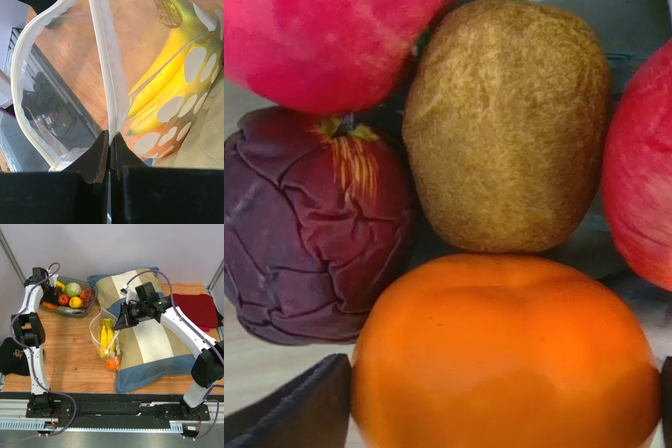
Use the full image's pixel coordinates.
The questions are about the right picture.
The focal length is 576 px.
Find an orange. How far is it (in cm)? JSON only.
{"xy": [508, 430], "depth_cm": 12.2}
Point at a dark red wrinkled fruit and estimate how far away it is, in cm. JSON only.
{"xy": [302, 225], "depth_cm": 15.0}
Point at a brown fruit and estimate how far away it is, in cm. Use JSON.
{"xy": [508, 119], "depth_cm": 13.9}
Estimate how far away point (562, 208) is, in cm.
14.8
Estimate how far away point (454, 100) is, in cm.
14.0
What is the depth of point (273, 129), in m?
0.152
